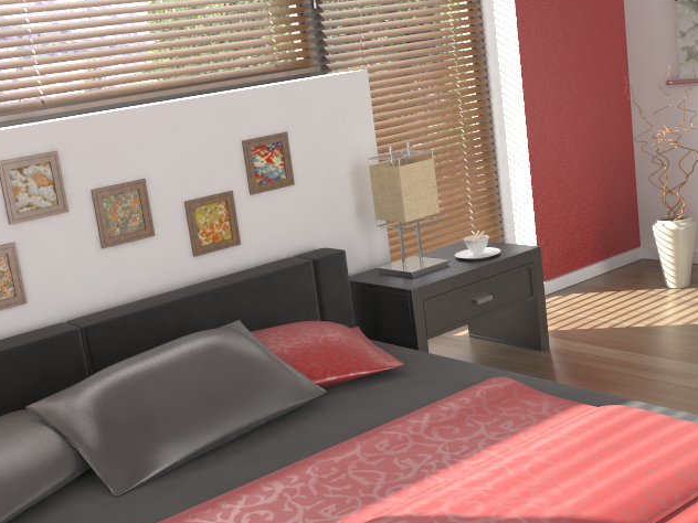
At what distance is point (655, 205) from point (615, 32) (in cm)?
90

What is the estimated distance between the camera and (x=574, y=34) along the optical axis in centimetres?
480

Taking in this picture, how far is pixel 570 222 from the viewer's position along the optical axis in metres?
4.91

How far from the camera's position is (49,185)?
10.1ft

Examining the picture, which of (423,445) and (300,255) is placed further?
(300,255)

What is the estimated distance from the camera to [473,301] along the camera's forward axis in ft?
12.3

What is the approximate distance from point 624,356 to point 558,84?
153 centimetres

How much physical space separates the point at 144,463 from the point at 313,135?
1.69 meters

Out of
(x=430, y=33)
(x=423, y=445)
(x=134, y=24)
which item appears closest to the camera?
(x=423, y=445)

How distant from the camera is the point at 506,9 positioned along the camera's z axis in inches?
180

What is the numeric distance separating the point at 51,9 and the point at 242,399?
160 cm

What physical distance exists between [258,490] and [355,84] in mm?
2056

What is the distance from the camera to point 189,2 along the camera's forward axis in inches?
145

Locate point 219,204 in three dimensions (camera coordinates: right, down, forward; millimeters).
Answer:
(-467, -205, 3500)

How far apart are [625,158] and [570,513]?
352cm

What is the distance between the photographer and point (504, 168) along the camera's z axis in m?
4.80

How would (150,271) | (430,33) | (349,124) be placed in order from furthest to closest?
(430,33) → (349,124) → (150,271)

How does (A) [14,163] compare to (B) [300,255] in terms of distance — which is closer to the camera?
(A) [14,163]

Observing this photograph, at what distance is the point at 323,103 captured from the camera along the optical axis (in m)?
3.76

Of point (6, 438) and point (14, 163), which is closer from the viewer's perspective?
point (6, 438)

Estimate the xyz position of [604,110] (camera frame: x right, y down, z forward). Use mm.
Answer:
(1270, -752, 4998)

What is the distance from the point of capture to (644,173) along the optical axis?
5.16m

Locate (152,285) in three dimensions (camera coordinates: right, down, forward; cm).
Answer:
(-68, 8, 336)
